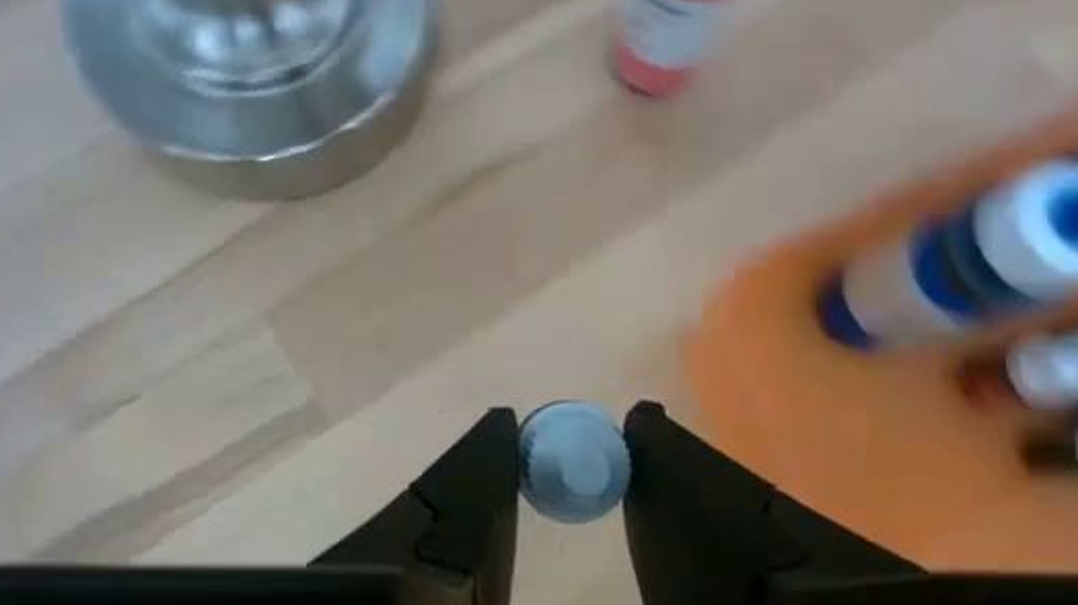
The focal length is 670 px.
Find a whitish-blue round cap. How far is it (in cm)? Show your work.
Position in the image: (570, 459)
Endpoints: (575, 402), (575, 523)
Apparent size = 523 - 402 = 121 px
True size: about 1.7 cm
Distance = focal length * true size / apparent size = 670 * 1.7 / 121 = 9.4 cm
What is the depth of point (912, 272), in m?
0.20
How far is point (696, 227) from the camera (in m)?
0.26
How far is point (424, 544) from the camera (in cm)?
6.2
